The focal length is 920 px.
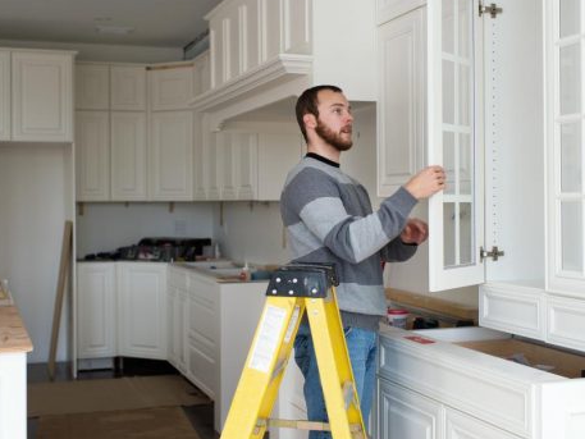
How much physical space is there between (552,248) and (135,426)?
3.60 meters

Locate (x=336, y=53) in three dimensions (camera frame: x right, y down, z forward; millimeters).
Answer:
(189, -723, 4001)

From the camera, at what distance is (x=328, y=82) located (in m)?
3.99

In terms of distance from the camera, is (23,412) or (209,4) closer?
(23,412)

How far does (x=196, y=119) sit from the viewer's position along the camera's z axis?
7.96 m

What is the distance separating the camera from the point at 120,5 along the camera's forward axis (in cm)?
689

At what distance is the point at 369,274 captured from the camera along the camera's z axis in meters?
3.04

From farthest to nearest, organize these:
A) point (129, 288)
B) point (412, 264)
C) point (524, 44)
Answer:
point (129, 288)
point (412, 264)
point (524, 44)

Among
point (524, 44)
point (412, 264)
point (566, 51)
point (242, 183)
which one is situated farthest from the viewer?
point (242, 183)

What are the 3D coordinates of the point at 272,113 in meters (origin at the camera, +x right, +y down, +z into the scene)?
(-0.11, -0.57, 4.96)

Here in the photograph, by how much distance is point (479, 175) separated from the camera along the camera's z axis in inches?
128

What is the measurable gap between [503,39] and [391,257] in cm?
90

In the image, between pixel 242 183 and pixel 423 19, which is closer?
pixel 423 19

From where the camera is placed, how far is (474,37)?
325cm

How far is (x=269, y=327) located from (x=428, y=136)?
32.0 inches

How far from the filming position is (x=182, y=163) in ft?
26.4

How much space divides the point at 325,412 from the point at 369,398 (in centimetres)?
19

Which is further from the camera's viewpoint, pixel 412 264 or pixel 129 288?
pixel 129 288

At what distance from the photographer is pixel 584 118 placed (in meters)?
2.71

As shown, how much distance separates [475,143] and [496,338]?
0.79m

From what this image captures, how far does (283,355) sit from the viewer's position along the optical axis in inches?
108

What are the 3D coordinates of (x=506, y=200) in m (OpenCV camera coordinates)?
(0.78, -0.07, 3.35)

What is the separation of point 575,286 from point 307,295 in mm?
819
